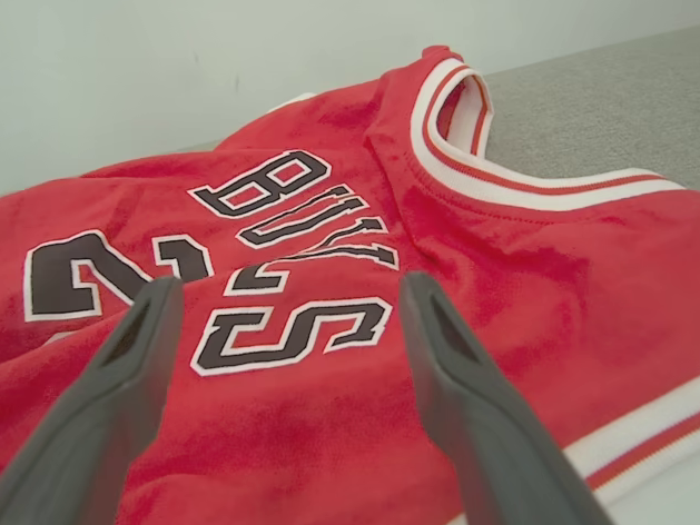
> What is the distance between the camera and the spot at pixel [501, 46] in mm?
559
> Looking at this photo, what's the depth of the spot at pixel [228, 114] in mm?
592
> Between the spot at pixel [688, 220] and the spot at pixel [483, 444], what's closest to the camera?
spot at pixel [483, 444]
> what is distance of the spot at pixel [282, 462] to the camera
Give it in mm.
163
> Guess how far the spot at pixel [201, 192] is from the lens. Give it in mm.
276
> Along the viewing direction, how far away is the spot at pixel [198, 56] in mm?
561
